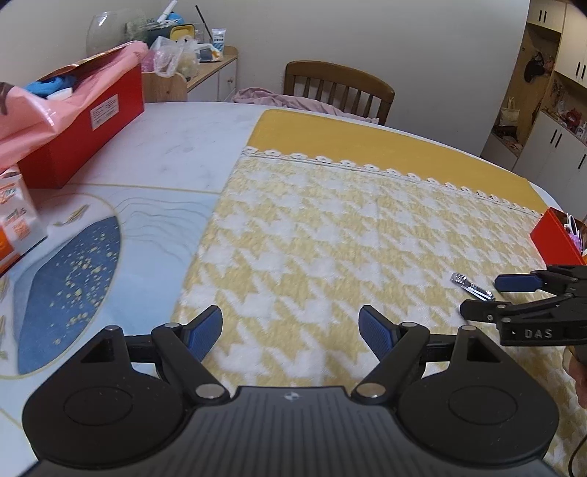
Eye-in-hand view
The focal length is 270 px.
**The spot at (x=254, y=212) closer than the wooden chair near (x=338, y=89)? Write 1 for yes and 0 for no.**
1

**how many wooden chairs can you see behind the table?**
There is one wooden chair.

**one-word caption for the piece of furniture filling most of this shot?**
Table

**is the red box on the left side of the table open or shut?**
It's open, with stuff showing at the top.

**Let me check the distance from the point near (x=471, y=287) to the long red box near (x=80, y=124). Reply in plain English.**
The actual distance between the point near (x=471, y=287) and the long red box near (x=80, y=124) is close to 0.539 m.

